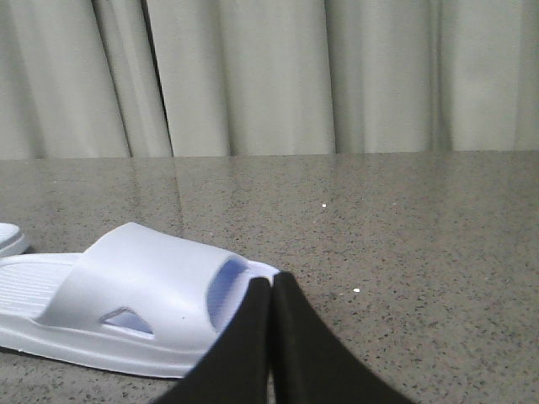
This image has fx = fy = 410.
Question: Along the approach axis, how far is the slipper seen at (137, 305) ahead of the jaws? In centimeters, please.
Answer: 9.4

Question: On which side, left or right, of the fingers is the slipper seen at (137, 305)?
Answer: left

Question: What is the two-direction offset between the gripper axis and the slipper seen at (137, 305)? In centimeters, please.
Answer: left: 7.4, down: 6.7

